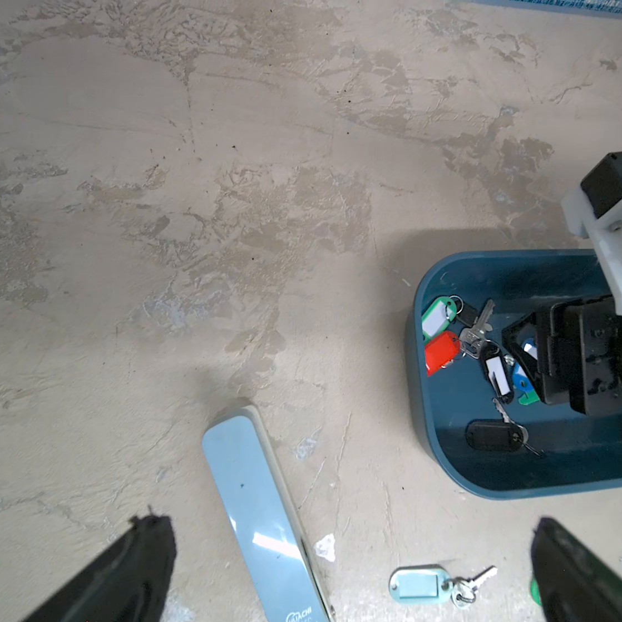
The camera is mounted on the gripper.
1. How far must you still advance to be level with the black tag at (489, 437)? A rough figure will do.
177 millimetres
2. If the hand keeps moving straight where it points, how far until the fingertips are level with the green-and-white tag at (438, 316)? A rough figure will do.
231 millimetres
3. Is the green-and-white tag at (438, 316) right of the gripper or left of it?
Right
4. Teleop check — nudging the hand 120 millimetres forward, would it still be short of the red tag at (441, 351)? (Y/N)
Y
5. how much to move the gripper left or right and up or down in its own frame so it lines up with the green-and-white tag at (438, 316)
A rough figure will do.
75 millimetres right, then 53 millimetres down
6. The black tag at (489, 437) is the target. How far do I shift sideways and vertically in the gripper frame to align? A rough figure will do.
115 millimetres right, then 133 millimetres down
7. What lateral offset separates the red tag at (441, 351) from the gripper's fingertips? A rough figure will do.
76 millimetres right
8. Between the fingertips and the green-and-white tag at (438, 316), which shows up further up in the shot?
The green-and-white tag at (438, 316)
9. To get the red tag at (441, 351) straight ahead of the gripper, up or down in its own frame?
Down
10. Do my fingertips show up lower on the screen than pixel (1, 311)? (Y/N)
Y
